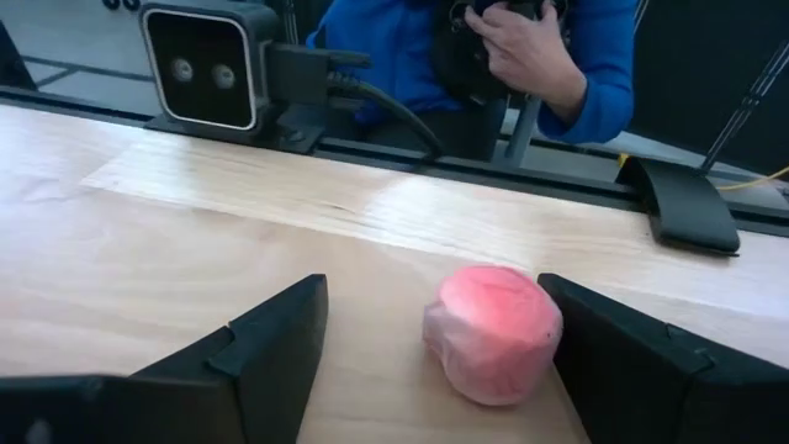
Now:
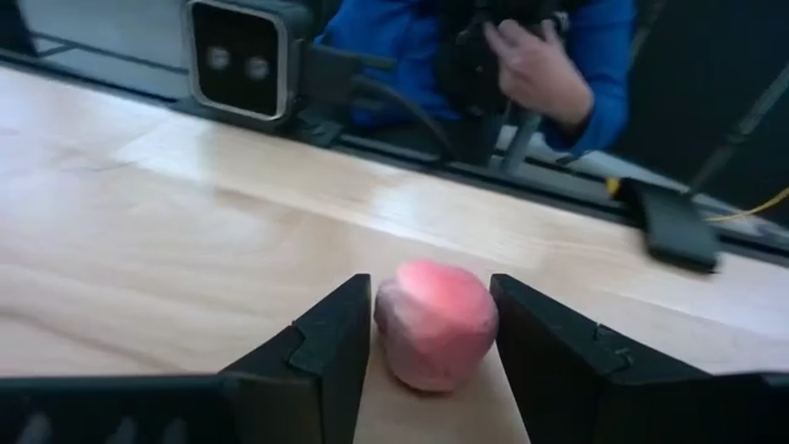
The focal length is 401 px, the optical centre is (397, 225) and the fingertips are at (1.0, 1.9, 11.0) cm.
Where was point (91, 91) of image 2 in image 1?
[67, 116]
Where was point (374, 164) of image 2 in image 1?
[358, 168]
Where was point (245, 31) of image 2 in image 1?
[207, 38]
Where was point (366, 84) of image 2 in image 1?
[341, 82]
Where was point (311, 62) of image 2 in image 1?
[281, 64]
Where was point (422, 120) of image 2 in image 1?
[404, 117]
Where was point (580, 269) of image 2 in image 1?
[583, 264]
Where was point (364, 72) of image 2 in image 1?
[337, 70]
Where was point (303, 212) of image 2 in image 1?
[283, 226]
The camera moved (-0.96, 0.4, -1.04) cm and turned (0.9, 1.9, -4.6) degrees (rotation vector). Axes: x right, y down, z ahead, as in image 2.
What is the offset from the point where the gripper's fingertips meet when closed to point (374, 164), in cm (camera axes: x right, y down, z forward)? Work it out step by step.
Same point in image 1: (358, 168)
Lens distortion: small
With the camera's turn undone = (358, 168) rotated by (-0.9, -1.9, 4.6) degrees = (349, 171)
Disparity in x = 349 - 374 = -25 px
Pixels from centre = 349 - 397 = -48 px
Depth = (focal length * move right - pixels from centre * move ahead) / disparity = (401 * (-0.96) - (-48) * (-1.04)) / (-25) = (-384.96 - 49.92) / (-25) = -434.88 / (-25) = 17.4 cm
Right of the camera = (x - centre x) * depth / focal length = (374 - 397) * 17.4 / 401 = -1.0 cm
Down from the camera = (y - centre y) * depth / focal length = (164 - 225) * 17.4 / 401 = -2.6 cm
Offset = (right, down, depth) - fingertips = (-1.0, -2.6, 17.4) - (1.0, 1.9, 11.0) = (-2.0, -4.5, 6.4) cm
Between the fingers? no
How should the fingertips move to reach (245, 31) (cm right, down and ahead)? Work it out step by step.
Same point in image 1: (207, 38)
Lens distortion: small
With the camera's turn undone = (207, 38) rotated by (-0.9, -1.9, 4.6) degrees = (208, 27)
Disparity in x = 208 - 245 = -37 px
Pixels from centre = 208 - 397 = -189 px
Depth = (focal length * move right - pixels from centre * move ahead) / disparity = (401 * (-0.96) - (-189) * (-1.04)) / (-37) = (-384.96 - 196.56) / (-37) = -581.52 / (-37) = 15.7 cm
Right of the camera = (x - centre x) * depth / focal length = (245 - 397) * 15.7 / 401 = -6.0 cm
Down from the camera = (y - centre y) * depth / focal length = (31 - 225) * 15.7 / 401 = -7.6 cm
Offset = (right, down, depth) - fingertips = (-6.0, -7.6, 15.7) - (1.0, 1.9, 11.0) = (-7.0, -9.5, 4.7) cm
Between the fingers? no
